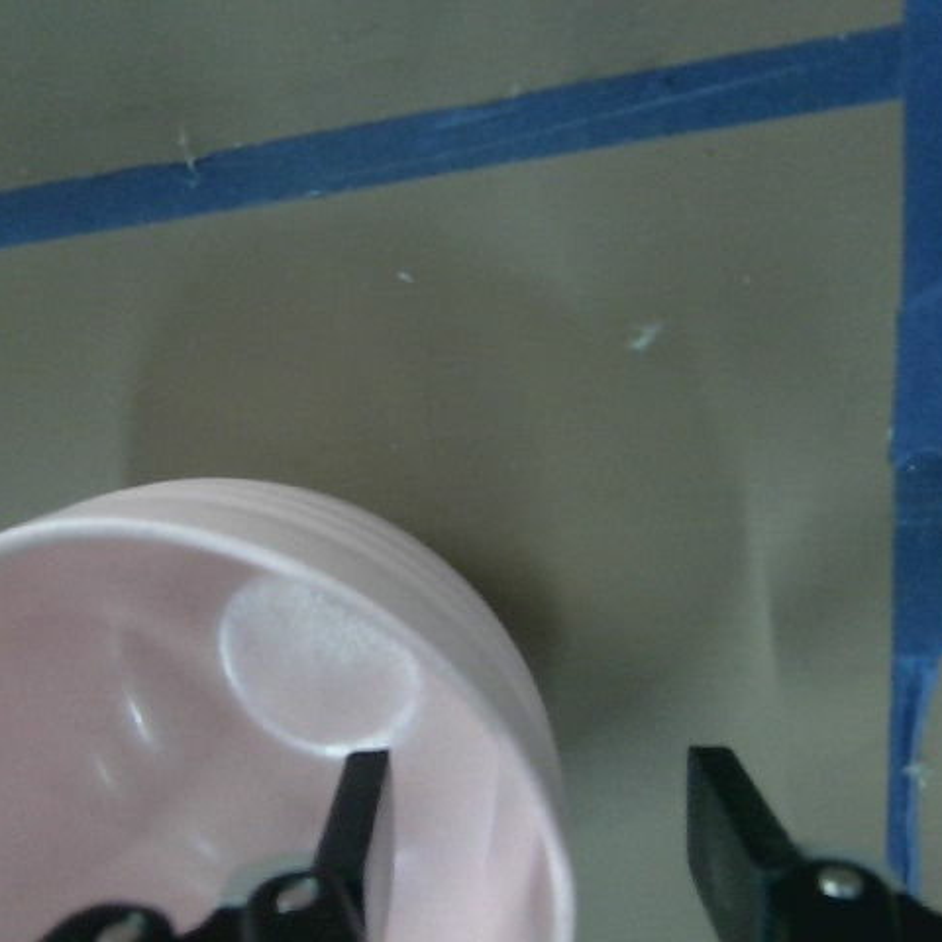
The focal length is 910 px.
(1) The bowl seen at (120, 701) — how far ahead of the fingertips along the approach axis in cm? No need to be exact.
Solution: 4 cm.
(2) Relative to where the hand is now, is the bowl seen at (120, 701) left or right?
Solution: Left.
